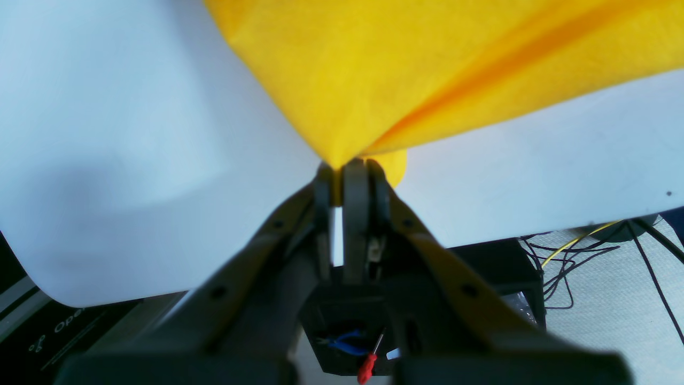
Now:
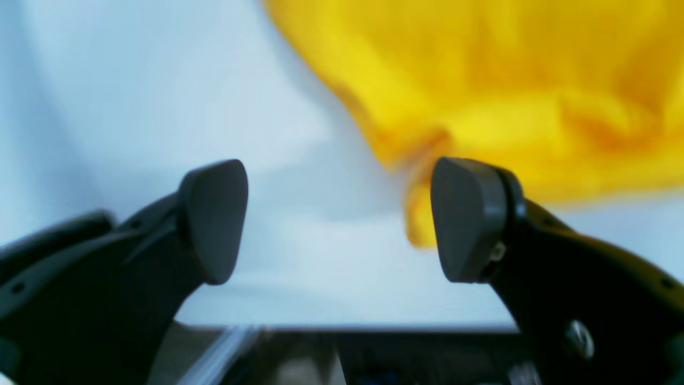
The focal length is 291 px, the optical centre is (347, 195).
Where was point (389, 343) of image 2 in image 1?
[347, 297]
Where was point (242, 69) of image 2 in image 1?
out of view
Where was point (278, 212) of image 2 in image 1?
[139, 139]
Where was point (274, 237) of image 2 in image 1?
[144, 175]
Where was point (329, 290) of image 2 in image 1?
[227, 236]
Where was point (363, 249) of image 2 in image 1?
[255, 174]
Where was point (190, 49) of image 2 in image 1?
out of view
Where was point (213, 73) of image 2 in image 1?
out of view
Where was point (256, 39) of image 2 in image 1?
out of view
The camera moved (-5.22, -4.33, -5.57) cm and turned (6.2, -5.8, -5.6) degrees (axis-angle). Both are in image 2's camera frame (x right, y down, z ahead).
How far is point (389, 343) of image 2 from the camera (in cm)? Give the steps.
In image 1: (347, 297)
Lens distortion: small
Without the rotation = (347, 297) rotated by (-6.2, 5.8, 5.6) degrees = (365, 335)
Disparity in x = 365 - 389 = -24 px
Pixels from centre = 365 - 347 = 18 px
Depth = (focal length · move right - pixels from centre · move ahead) / disparity = (291 · (-5.22) - 18 · (-5.57)) / (-24) = (-1519.02 - (-100.26)) / (-24) = -1418.76 / (-24) = 59.1 cm
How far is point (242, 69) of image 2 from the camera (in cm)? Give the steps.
In image 1: out of view, so can't triangulate
Estimated depth ≈ 23.0 cm
